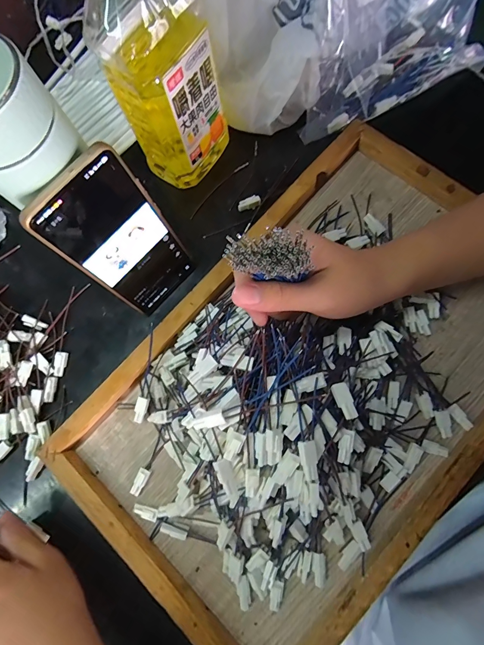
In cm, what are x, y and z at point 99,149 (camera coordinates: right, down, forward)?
(-9.3, -11.4, 21.9)

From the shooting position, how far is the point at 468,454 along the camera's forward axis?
291mm

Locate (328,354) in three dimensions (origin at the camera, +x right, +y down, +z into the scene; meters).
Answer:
(0.075, 0.028, 0.291)

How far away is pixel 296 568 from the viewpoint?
293 millimetres

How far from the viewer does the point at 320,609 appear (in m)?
0.291

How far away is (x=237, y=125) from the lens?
1.293ft

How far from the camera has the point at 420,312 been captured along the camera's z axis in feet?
1.078

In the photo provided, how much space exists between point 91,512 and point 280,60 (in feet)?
1.607

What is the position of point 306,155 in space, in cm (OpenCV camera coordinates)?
(7.7, -20.0, 40.0)

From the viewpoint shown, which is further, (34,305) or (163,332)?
(34,305)

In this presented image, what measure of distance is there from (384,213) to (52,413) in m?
0.418

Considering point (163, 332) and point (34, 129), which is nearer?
point (34, 129)

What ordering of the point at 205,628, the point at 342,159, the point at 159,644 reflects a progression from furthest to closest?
1. the point at 342,159
2. the point at 159,644
3. the point at 205,628

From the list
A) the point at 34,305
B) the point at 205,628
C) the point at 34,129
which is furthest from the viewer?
the point at 34,305

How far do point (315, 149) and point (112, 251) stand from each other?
274 mm

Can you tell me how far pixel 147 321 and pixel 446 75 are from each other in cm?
47.4

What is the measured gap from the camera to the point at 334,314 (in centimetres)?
23.9

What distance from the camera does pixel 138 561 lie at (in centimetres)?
29.4

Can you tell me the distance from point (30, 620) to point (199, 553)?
0.441ft

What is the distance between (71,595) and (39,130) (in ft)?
1.142

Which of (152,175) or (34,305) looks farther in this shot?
(34,305)

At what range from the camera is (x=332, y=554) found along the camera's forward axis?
0.980ft

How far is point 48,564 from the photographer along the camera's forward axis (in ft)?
0.920
